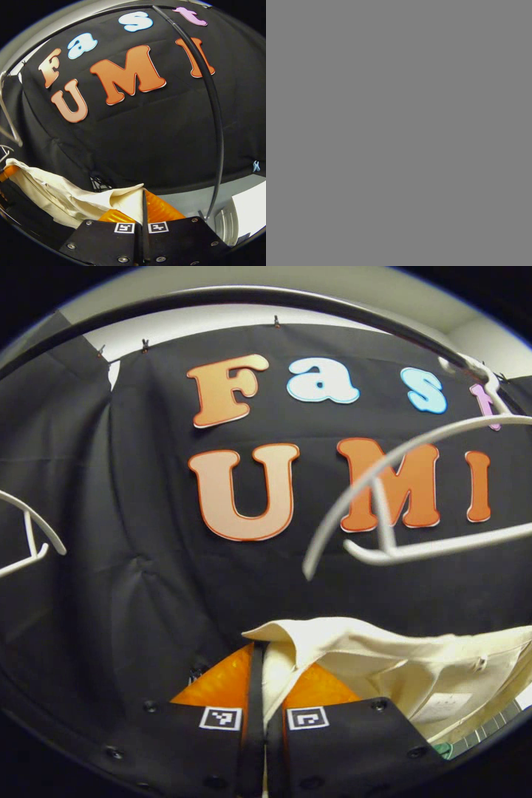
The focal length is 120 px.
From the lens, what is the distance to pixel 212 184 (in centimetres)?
86.0

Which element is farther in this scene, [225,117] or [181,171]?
[181,171]

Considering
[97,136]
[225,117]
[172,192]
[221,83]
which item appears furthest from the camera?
[172,192]

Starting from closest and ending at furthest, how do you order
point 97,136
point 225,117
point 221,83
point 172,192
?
point 221,83 → point 225,117 → point 97,136 → point 172,192

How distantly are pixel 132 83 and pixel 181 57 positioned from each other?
33.8 centimetres

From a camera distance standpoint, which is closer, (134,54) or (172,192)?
(134,54)

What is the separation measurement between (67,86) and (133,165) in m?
0.842

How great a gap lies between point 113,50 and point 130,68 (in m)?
0.183

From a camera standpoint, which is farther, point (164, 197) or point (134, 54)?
point (164, 197)

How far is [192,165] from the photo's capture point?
800 millimetres

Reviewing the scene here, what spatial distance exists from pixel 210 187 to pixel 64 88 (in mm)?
1620

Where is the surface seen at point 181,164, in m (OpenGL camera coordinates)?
(0.363, -0.271, -0.813)

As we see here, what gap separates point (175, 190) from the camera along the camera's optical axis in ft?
3.180

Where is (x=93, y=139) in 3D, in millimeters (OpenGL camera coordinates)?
(-299, -57, -854)

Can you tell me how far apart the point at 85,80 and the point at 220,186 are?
1567mm

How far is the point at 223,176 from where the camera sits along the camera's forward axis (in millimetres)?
802

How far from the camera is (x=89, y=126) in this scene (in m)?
0.803

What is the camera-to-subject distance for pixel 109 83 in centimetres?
64.1

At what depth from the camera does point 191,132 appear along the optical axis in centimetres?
68.8

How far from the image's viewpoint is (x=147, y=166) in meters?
0.876

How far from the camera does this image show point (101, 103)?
0.709m

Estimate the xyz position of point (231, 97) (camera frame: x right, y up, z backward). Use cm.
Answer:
(63.4, 26.9, -52.8)

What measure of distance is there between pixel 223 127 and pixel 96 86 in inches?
34.98
